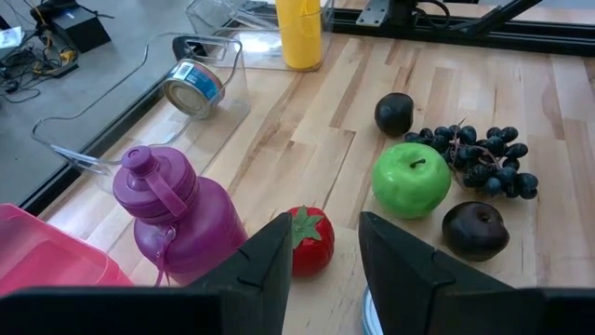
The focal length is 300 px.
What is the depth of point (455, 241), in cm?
28.7
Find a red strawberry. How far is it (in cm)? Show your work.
Position in the image: (310, 239)
Edges: (309, 207), (314, 275)
Size in the image = sqrt((314 - 309)^2 + (275 - 207)^2) = 68 px
Real size ≈ 6.4 cm
Distance from the camera = focal length * real size / size in the image = 300 * 6.4 / 68 = 28.2 cm
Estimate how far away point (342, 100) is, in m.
0.489
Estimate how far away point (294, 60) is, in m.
0.548
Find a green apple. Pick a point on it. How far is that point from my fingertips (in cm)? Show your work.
Where the fingertips would meet: at (327, 222), depth ≈ 11.0 cm
Green apple: at (412, 179), depth ≈ 29.5 cm
Forward = object depth - fingertip depth = 29.5 - 11.0 = 18.5 cm
Right of the fingertips ≈ 10.0 cm
Down from the fingertips ≈ -1.0 cm
Distance = sqrt(forward^2 + right^2 + down^2) = sqrt(18.5^2 + 10.0^2 + (-1.0)^2) = 21.1 cm
